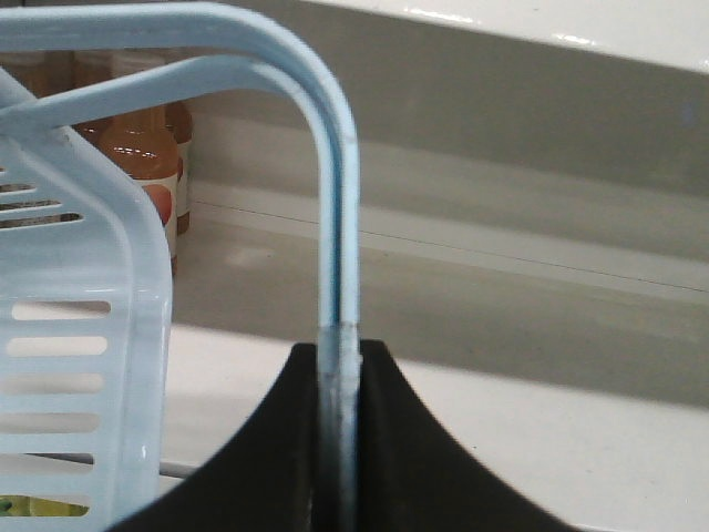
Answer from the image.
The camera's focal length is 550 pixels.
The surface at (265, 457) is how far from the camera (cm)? 7.3cm.
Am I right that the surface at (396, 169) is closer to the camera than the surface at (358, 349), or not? Nope.
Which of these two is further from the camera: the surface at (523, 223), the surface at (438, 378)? The surface at (523, 223).
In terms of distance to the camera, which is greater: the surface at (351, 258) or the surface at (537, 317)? The surface at (537, 317).
